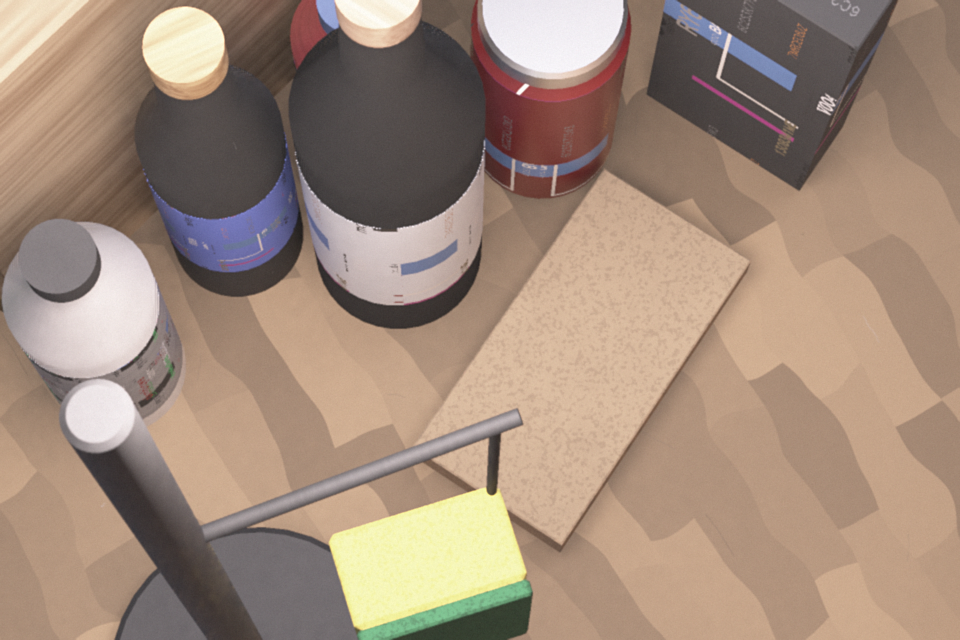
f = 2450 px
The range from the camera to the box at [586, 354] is 109.0 cm.
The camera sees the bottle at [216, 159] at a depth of 96.3 cm.
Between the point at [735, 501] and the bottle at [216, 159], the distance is 29.1 cm.
